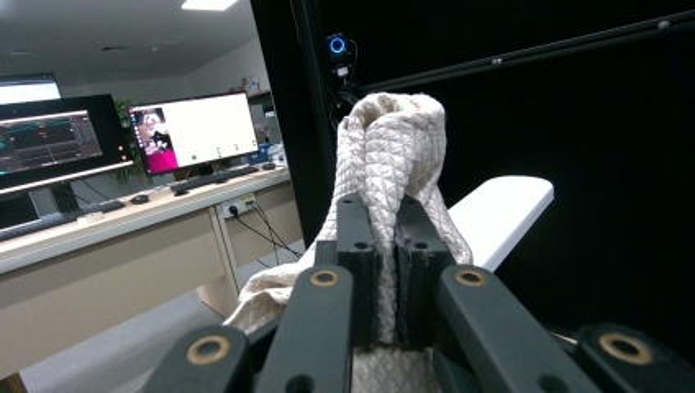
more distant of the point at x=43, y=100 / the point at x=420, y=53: point at x=43, y=100
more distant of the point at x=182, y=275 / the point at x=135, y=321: point at x=135, y=321
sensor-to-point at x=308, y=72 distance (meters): 1.5
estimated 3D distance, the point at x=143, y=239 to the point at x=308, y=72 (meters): 1.0
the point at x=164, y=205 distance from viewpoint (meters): 1.5
